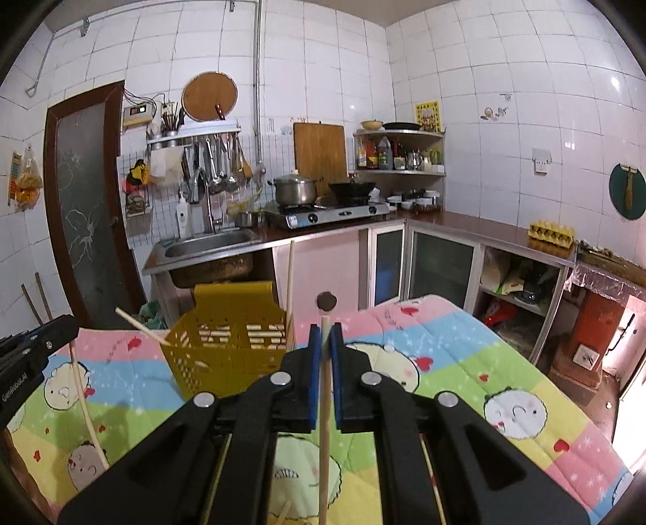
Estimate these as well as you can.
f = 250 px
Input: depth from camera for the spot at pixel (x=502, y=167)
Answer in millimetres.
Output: Roughly 1321 mm
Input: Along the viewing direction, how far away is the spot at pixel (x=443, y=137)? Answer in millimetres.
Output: Roughly 1652 mm
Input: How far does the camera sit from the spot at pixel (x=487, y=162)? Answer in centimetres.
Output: Roughly 141.7 cm
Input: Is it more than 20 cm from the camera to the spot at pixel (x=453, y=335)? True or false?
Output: True
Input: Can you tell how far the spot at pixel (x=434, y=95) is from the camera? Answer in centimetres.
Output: Roughly 157.5 cm
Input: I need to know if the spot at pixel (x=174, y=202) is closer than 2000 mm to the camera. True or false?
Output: True
